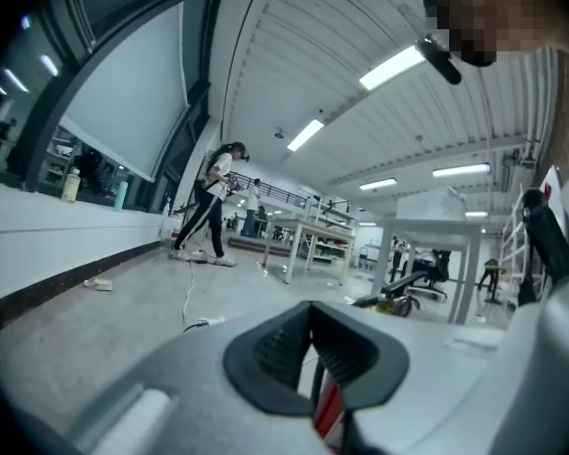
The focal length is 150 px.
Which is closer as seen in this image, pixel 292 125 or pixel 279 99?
pixel 279 99

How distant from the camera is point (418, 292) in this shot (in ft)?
6.240

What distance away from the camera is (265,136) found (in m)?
3.308

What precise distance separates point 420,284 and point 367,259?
6.968 feet

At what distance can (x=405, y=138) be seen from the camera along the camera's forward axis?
2056mm

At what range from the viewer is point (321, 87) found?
67.72 inches

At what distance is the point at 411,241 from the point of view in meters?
1.082

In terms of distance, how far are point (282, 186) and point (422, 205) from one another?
457.6 cm

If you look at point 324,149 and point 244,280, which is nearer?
point 244,280

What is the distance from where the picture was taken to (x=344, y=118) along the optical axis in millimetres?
2045

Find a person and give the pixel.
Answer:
(212, 202)

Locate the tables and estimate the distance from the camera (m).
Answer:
(303, 223), 1.634 m

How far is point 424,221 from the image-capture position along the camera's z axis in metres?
0.599

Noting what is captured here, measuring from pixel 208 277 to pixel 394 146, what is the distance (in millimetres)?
3706

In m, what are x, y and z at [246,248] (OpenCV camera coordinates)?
(-0.880, 0.472, 3.456)

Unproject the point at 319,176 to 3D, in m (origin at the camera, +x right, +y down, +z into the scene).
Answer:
(1.107, -1.638, 4.622)

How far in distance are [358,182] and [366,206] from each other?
3.157 feet

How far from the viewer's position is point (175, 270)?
119.7 centimetres

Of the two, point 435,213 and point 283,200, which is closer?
point 435,213
